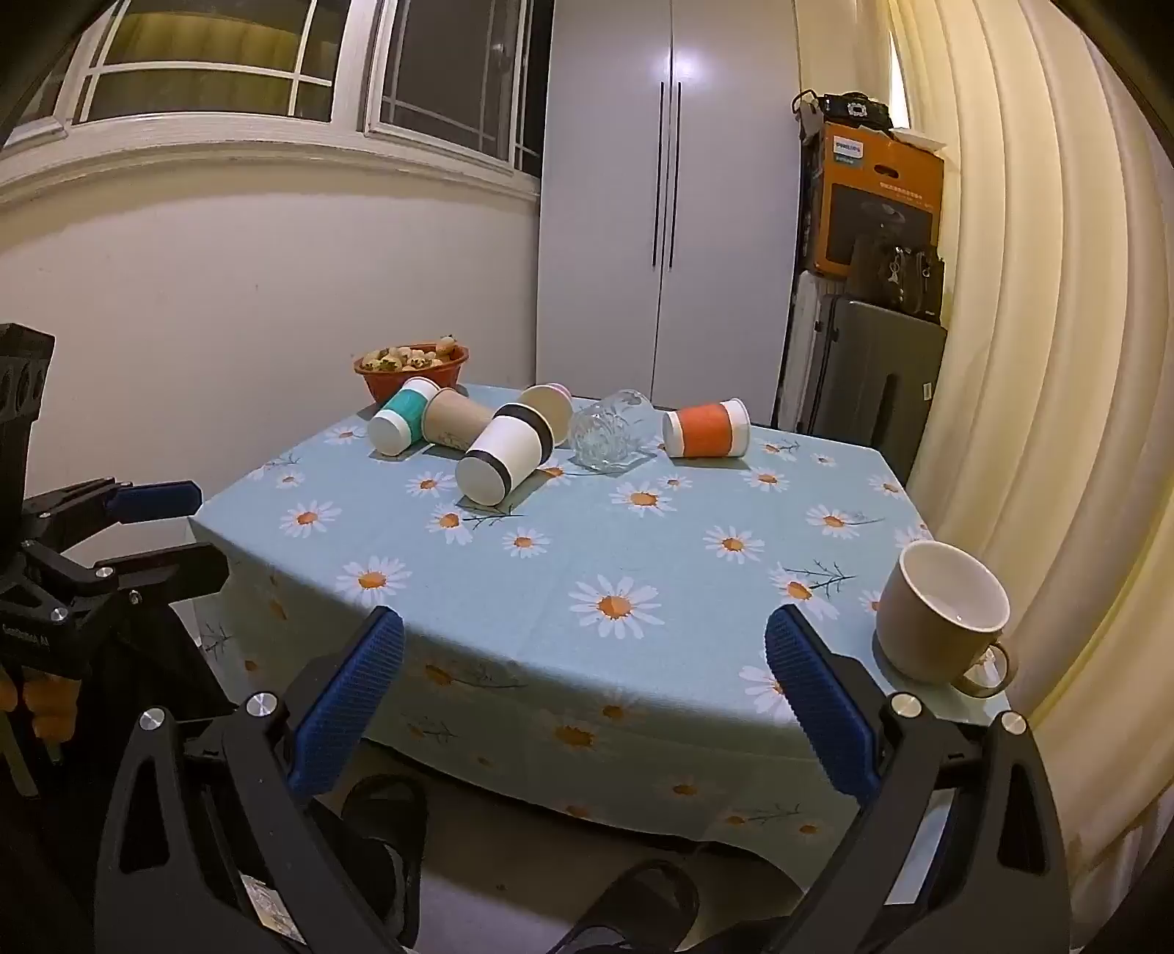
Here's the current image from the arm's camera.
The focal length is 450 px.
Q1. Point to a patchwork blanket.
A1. Patchwork blanket not visible

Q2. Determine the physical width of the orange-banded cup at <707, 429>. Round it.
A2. 6 centimetres

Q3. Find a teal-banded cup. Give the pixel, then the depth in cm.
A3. <399, 424>, 49 centimetres

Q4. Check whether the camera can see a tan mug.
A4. Yep

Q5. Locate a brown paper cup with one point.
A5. <457, 428>

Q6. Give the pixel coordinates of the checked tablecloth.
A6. Checked tablecloth not visible

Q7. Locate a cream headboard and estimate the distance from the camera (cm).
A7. Not found

